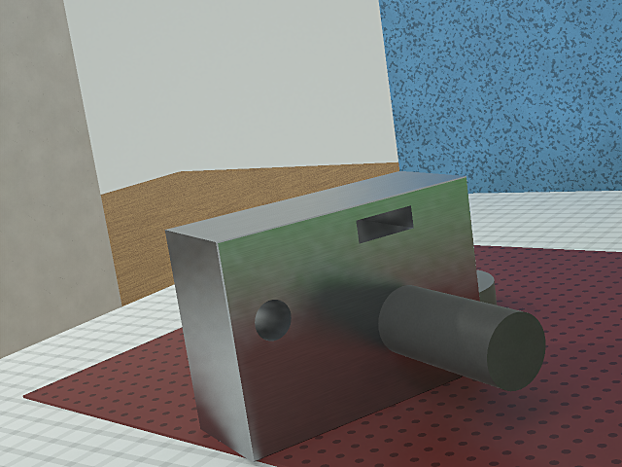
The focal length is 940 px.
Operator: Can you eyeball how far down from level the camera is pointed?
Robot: 12 deg.
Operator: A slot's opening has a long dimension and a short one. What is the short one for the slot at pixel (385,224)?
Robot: 0.01 metres.
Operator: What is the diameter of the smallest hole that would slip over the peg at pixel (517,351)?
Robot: 0.03 metres.
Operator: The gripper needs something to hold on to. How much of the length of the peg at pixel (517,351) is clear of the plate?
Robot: 0.07 metres.
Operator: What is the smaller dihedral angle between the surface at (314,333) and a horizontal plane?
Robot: 90 deg.
